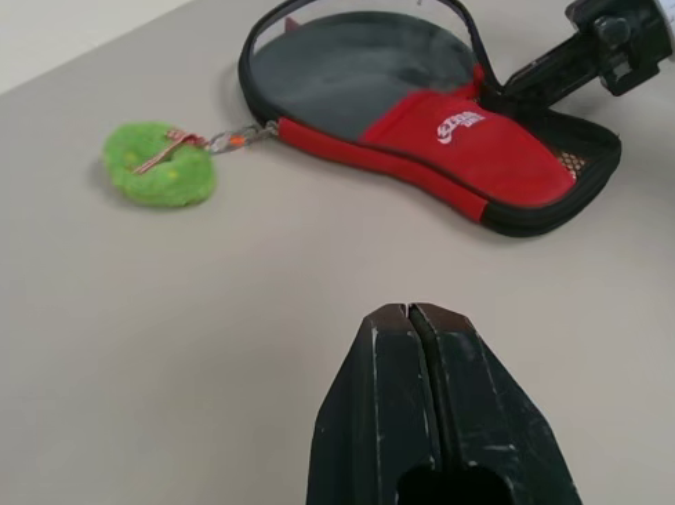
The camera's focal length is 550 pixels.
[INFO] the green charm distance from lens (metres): 0.312
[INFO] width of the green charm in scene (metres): 0.062
